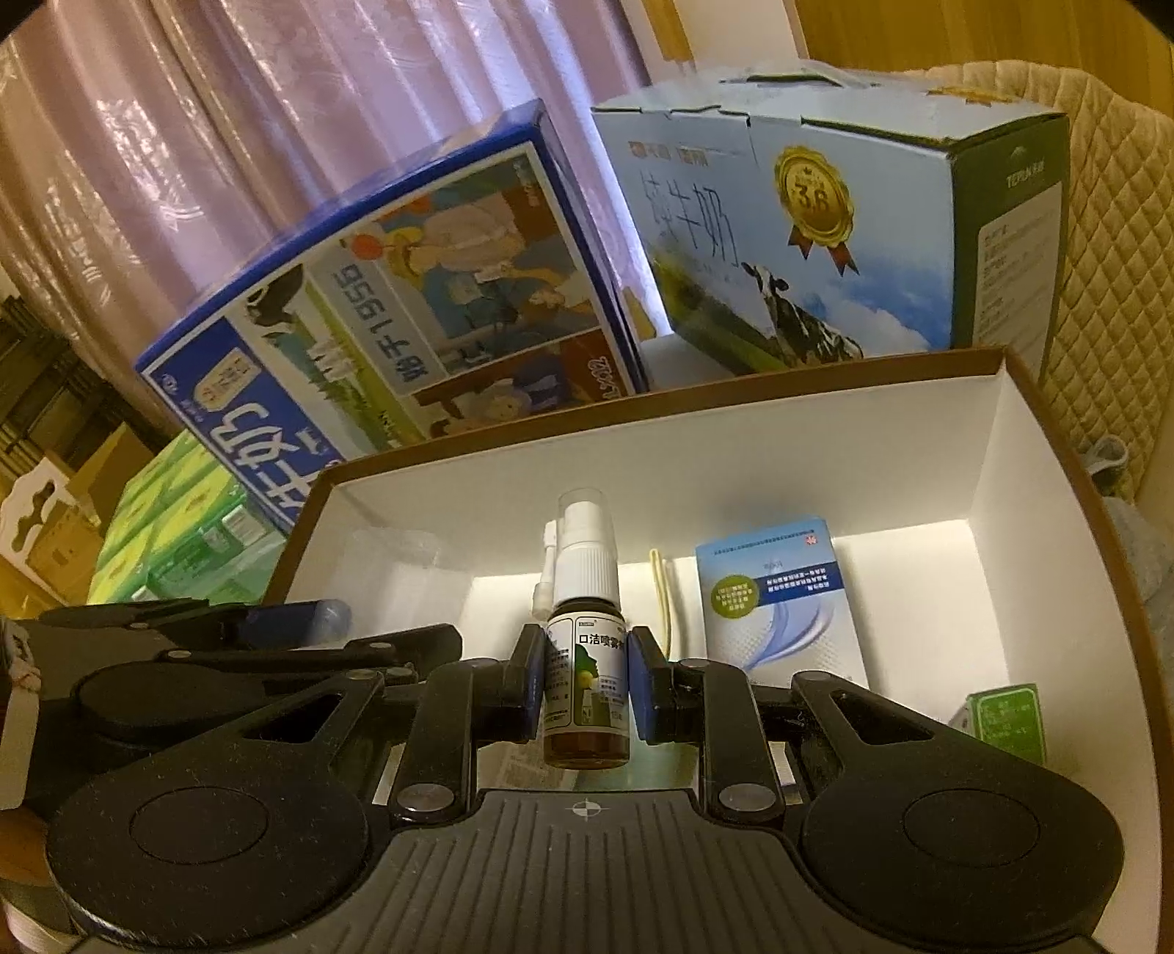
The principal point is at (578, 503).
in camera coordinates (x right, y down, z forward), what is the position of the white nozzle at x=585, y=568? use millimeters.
(0, 16, 148)

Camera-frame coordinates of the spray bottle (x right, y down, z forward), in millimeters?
(0, 50, 119)

